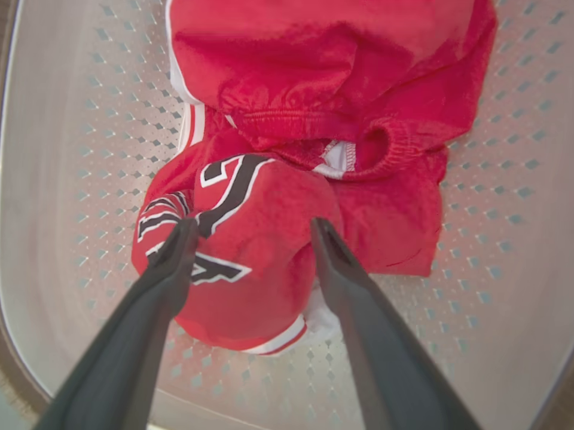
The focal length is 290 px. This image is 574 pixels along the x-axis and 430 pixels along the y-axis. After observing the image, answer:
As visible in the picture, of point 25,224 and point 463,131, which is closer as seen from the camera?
point 25,224

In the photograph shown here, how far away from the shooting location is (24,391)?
0.113m

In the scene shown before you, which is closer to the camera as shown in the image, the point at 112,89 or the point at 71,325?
the point at 71,325

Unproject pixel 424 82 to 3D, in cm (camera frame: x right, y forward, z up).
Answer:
(7.6, 16.4, 7.4)

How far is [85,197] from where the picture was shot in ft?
0.561

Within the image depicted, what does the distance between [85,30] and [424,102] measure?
19.1 cm

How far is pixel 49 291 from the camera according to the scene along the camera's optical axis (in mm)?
146

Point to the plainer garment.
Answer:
(322, 66)

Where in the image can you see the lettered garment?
(252, 251)

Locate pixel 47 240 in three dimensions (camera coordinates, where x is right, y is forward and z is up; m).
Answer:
(-0.132, 0.148, -0.015)

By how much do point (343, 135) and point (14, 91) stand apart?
0.542 feet

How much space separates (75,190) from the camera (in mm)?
163

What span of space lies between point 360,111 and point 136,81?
5.87 inches

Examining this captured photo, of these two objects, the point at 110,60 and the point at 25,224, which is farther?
the point at 110,60

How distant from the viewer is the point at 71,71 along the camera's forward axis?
0.468 feet

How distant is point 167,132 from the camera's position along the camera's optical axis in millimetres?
228

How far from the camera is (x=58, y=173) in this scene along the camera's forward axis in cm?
15.0

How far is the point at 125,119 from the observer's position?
188 mm
